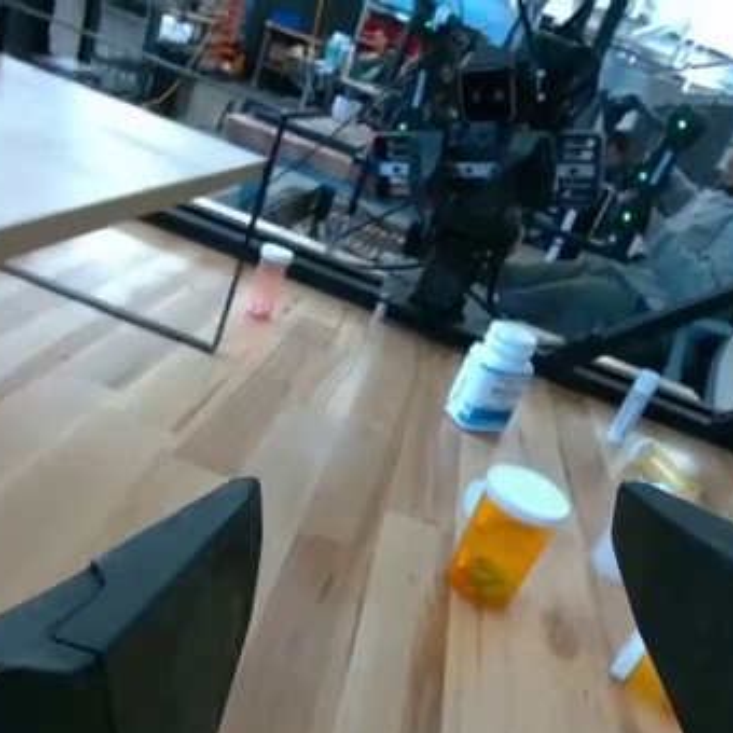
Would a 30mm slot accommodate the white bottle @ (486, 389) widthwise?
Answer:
No.
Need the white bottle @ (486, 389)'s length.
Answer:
93mm.
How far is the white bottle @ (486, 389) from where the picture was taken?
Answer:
556mm.
